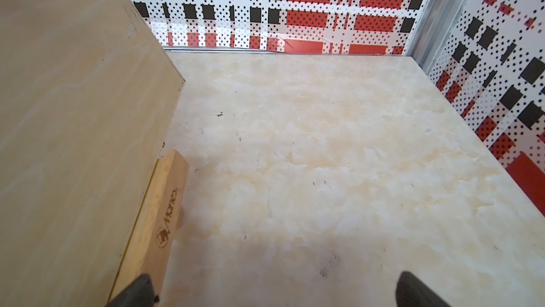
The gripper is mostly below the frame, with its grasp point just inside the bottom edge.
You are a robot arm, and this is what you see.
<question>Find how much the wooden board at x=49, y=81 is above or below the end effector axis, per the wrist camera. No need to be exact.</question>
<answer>You need 64 mm up.</answer>
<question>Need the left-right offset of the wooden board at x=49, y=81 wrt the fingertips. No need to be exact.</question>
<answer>Roughly 104 mm to the left.</answer>
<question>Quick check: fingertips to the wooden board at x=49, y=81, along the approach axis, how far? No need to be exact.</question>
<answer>52 mm from the fingertips.</answer>
